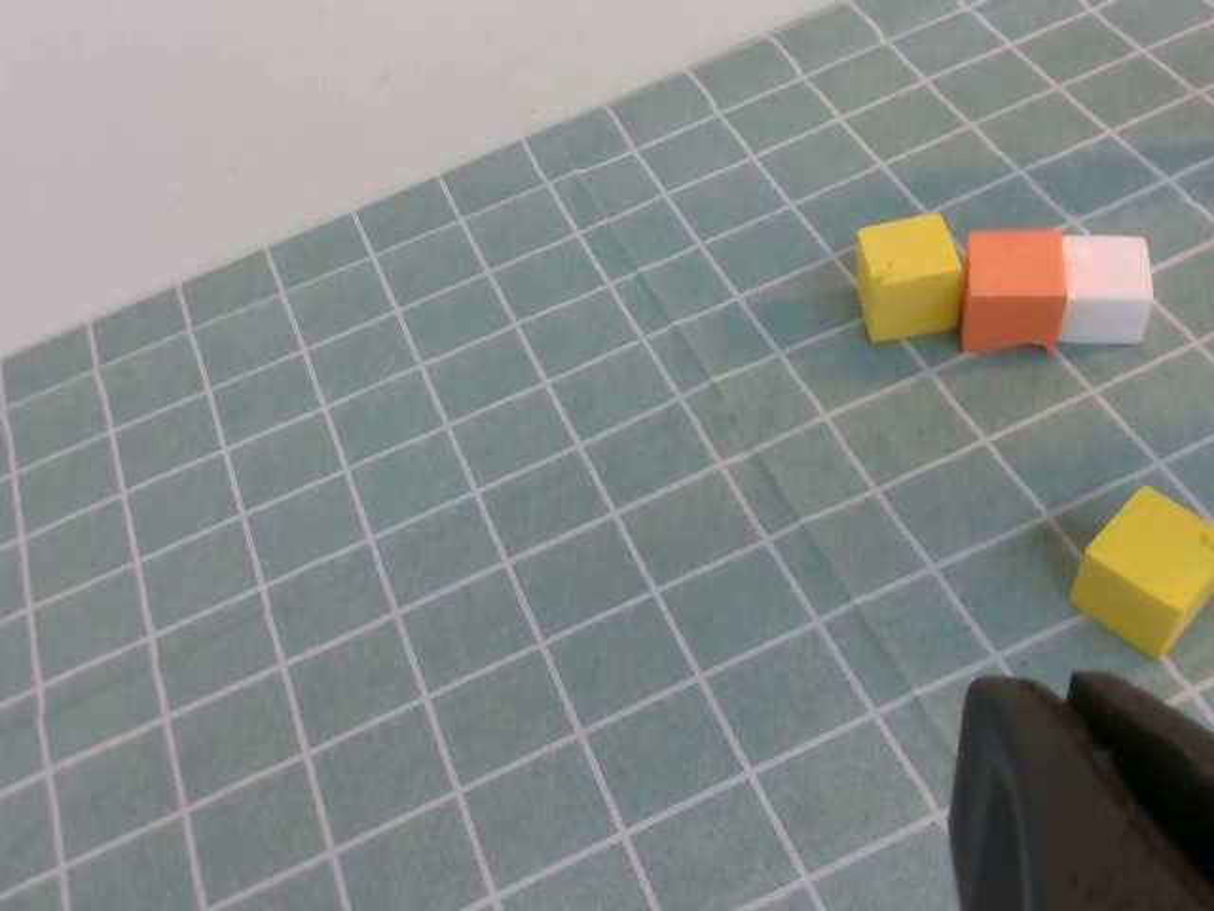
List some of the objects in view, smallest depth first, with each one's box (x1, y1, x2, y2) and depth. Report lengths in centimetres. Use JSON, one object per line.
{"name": "yellow cube", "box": [1072, 488, 1214, 657], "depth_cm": 38.7}
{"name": "orange cube", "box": [962, 230, 1068, 353], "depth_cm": 47.1}
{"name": "white cube", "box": [1058, 235, 1155, 344], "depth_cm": 47.4}
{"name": "yellow cube", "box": [857, 214, 964, 342], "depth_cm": 48.4}

